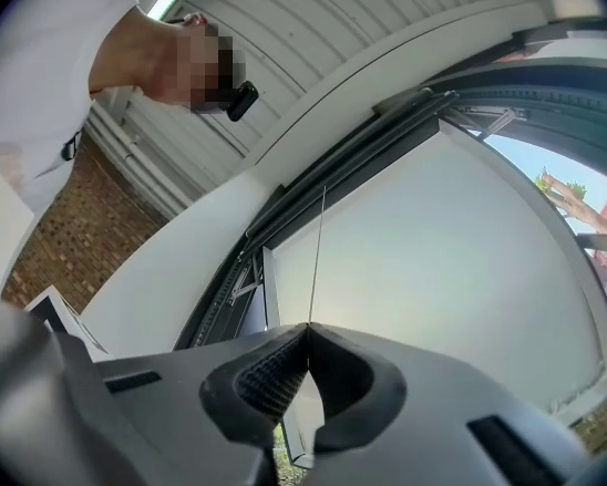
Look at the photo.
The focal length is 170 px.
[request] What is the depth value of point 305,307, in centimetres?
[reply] Roughly 49.3 centimetres from the viewpoint.
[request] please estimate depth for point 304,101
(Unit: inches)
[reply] Roughly 38.2 inches.
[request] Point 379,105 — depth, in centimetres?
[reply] Maybe 79.9 centimetres.
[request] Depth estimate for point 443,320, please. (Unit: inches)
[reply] About 9.9 inches from the camera.
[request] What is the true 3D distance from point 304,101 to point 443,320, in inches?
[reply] Straight line: 54.7 inches.
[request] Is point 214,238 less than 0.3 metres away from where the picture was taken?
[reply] no
